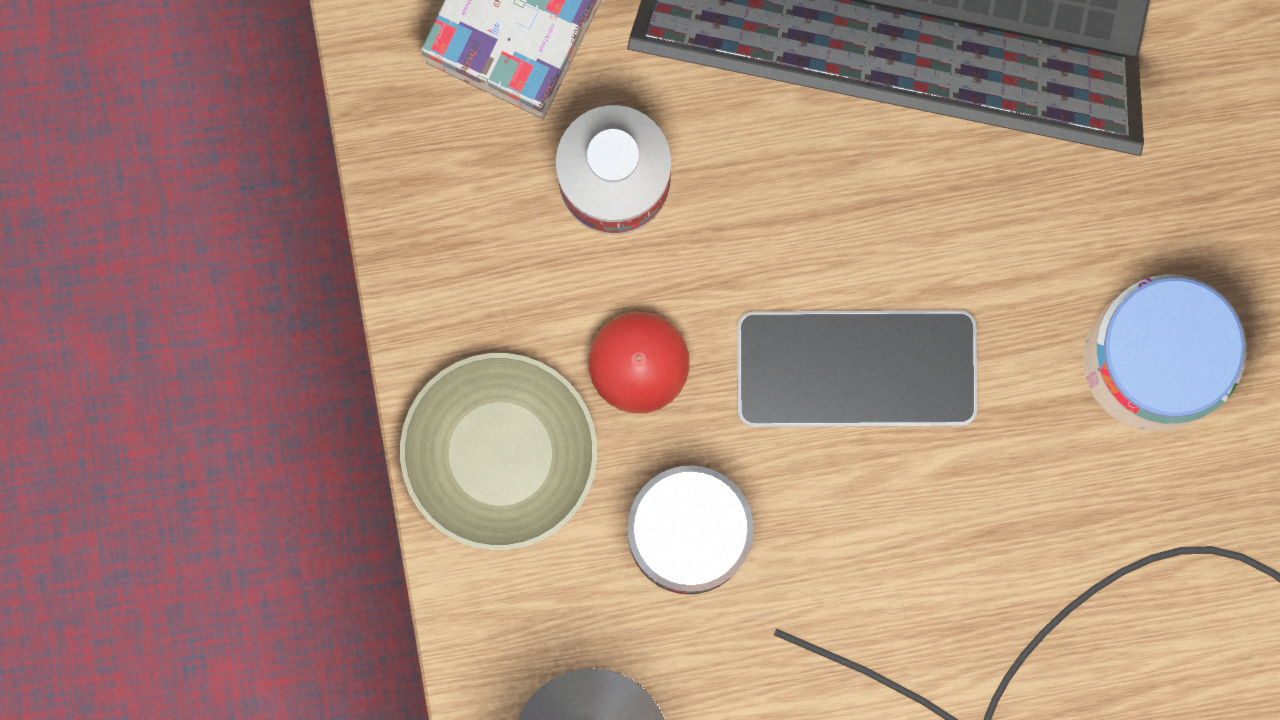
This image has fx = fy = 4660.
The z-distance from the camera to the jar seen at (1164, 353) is 2.73 meters.
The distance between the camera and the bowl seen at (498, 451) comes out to 2.84 meters.
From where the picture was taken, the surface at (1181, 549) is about 2.83 meters away.
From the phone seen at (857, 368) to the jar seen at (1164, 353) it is 0.20 meters.
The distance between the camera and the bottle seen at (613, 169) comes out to 2.72 meters.
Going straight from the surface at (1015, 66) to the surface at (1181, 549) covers 0.31 meters.
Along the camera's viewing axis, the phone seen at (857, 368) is 2.84 meters out.
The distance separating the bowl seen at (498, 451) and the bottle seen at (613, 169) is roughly 0.22 meters.
